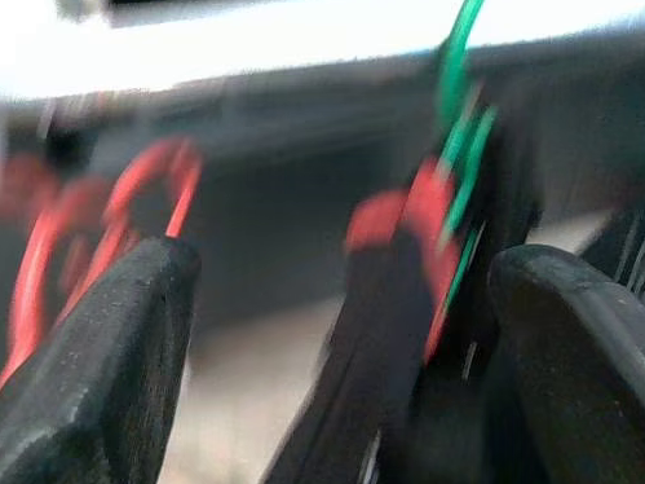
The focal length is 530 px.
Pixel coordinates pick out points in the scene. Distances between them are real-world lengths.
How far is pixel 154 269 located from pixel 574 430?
2.59 inches

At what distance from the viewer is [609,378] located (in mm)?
68

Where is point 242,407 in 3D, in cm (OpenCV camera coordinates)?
(-13.9, 28.4, 90.9)

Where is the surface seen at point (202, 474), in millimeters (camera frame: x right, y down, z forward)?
(-192, 370, 839)

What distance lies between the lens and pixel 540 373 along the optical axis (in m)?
0.086

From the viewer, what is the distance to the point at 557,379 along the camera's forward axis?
8.0cm

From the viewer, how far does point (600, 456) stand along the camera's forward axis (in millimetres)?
71

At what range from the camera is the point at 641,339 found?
2.72 inches

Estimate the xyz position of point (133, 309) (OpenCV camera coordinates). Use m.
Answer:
(-0.024, 0.009, 0.067)

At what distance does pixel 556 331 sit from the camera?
8.0 cm

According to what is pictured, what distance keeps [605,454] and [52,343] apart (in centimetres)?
7.2

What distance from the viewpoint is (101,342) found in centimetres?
6.2

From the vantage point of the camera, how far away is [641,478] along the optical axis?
0.065m

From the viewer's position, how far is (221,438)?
2.872 feet
